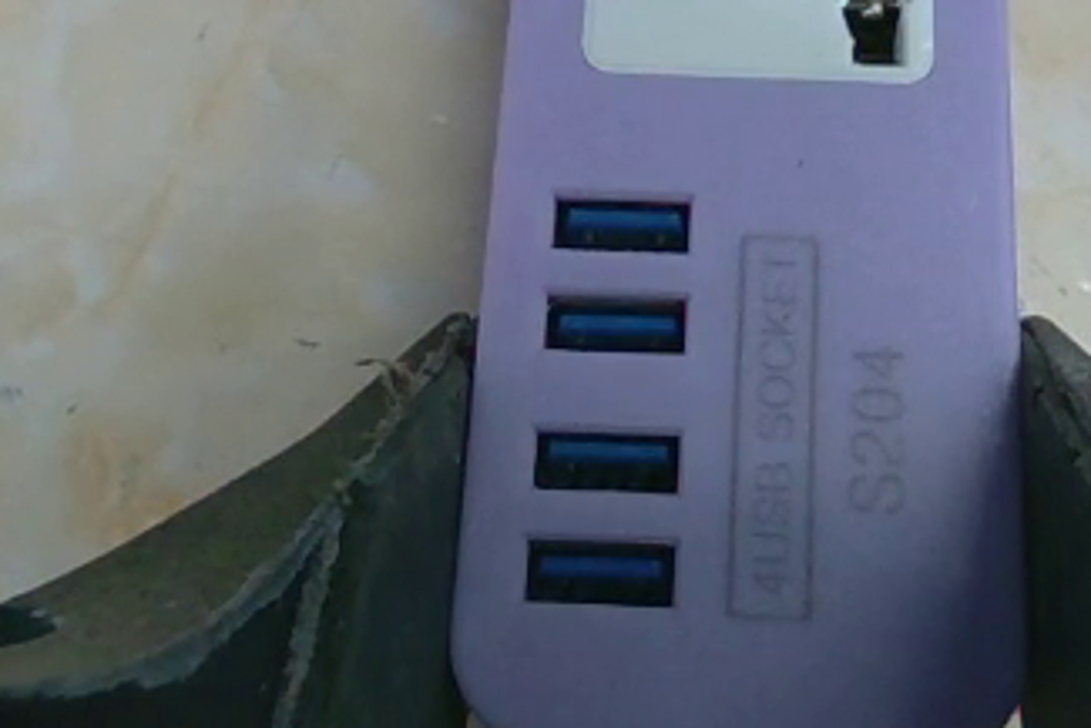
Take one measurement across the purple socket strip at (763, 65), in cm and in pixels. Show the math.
Actual size ≈ 4.8 cm
Edges: (508, 65), (1005, 65)
Apparent size = 1005 − 508 = 497 px
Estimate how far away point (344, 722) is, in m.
0.09
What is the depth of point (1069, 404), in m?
0.12
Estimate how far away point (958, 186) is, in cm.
13.5
